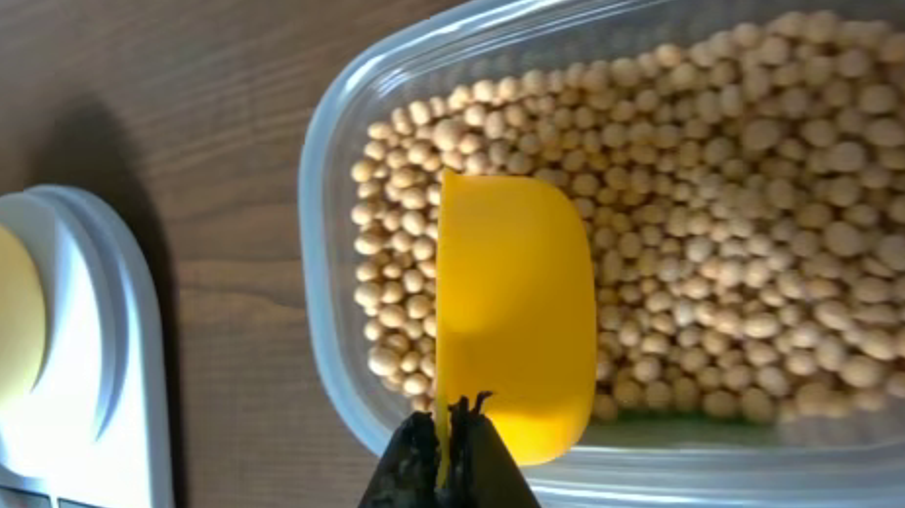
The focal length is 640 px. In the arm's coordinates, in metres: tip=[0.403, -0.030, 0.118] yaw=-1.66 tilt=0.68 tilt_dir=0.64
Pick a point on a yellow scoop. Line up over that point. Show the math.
Yellow scoop: pixel (511, 258)
Going straight down, the gripper lands at: (614, 370)
Error right in the image ≈ 0.004 m
Error up in the image ≈ 0.032 m
Image right, in the arm's axes = (cos(yaw), sin(yaw)) = (cos(-1.66), sin(-1.66)) = (-0.089, -0.996)
Image up, in the arm's axes = (-sin(yaw), cos(yaw)) = (0.996, -0.089)
Move = error right × image right + error up × image up = 0.004 × (-0.089, -0.996) + 0.032 × (0.996, -0.089) = (0.032, -0.007) m
New position = tip + move = (0.403, -0.030) + (0.032, -0.007) = (0.435, -0.037) m
Length of the move = √(0.032² + (-0.007)²) = 0.033 m
Lined up before moving (within 0.02 m)? 0.033 ≥ 0.02, so no
